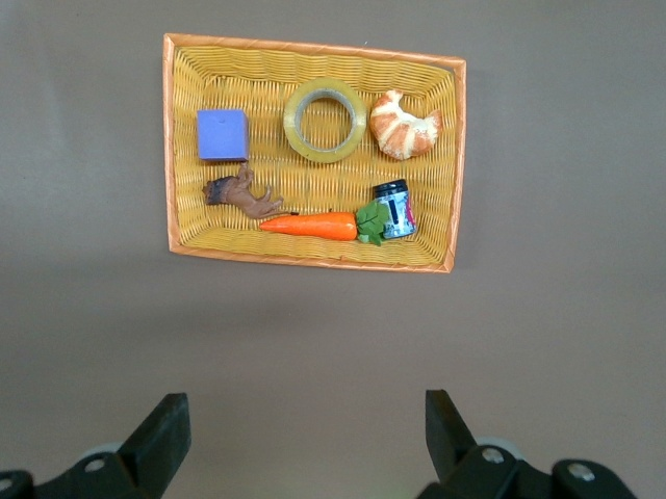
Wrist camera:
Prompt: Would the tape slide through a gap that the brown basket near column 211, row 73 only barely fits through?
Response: Yes

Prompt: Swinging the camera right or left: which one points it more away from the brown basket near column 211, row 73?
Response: Right

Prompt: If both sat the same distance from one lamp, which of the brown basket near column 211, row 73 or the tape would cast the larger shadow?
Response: The brown basket

